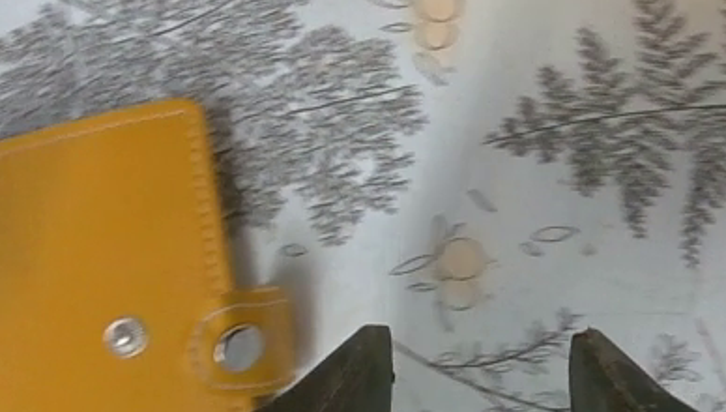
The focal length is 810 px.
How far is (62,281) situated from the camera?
19.8 cm

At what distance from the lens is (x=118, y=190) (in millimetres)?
195

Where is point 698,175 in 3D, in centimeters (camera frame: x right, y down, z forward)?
(7.2, -0.7, 16.6)

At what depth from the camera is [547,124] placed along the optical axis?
0.584ft

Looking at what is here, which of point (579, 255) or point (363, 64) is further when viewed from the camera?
point (363, 64)

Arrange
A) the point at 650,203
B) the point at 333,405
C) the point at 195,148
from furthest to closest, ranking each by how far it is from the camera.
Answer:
the point at 195,148, the point at 650,203, the point at 333,405

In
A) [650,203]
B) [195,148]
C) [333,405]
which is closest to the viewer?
[333,405]

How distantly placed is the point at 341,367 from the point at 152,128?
0.314ft

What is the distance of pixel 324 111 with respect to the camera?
196 mm

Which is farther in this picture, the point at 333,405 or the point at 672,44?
the point at 672,44

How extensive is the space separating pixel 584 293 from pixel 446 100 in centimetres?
5.4

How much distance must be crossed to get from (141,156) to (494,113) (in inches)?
3.19

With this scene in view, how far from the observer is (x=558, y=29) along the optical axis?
0.587 ft

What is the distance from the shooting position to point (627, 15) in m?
0.174

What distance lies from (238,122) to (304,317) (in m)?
0.050

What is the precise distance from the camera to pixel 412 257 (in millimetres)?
186

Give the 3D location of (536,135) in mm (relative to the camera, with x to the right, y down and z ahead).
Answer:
(39, -16, 179)

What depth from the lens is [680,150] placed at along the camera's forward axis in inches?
6.60

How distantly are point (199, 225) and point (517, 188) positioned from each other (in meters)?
0.072

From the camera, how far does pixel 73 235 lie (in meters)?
0.198

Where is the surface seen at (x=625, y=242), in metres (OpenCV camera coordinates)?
(0.057, 0.008, 0.170)

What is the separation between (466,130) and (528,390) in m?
0.060
